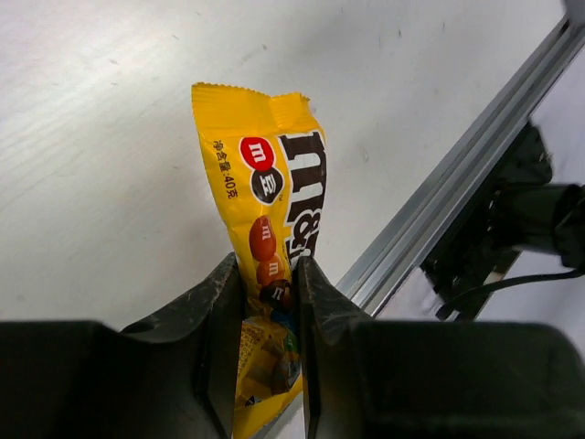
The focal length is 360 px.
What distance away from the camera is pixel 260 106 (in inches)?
4.87

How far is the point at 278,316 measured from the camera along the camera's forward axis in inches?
5.11

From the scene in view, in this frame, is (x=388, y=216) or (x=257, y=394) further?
(x=388, y=216)

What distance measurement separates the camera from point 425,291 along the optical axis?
12.07 inches

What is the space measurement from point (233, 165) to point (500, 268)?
1.191 feet

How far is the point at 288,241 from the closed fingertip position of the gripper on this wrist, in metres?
0.02

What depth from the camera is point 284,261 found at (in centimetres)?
12.9

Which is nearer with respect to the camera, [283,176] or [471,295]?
[283,176]

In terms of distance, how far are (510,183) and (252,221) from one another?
313 mm

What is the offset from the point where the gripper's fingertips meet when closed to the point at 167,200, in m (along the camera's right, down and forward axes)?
(-0.059, -0.029, 0.045)

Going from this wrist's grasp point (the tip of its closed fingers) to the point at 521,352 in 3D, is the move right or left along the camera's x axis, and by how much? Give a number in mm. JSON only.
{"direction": "right", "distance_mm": 27}

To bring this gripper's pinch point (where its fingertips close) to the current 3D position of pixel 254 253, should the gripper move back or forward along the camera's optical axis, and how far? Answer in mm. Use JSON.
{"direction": "back", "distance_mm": 28}

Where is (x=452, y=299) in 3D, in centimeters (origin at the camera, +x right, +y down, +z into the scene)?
(15.1, 6.9, 32.3)

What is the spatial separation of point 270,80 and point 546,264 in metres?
0.40

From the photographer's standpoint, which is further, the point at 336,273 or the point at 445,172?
the point at 445,172

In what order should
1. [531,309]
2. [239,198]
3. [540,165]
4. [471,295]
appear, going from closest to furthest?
[239,198] → [471,295] → [540,165] → [531,309]

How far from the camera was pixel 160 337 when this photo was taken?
2.61 inches

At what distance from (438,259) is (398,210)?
0.06 m

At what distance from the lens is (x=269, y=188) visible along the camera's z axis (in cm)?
12.1

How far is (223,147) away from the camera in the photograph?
11.3 cm

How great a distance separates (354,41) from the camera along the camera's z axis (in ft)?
0.81

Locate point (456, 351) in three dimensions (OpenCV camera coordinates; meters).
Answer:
(0.016, 0.012, 0.032)

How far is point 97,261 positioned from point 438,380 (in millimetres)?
185

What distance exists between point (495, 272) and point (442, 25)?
245mm

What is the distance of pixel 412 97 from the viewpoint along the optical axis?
0.916 feet

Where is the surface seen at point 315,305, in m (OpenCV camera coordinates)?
(0.008, 0.021, 0.091)

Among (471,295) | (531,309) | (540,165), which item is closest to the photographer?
(471,295)
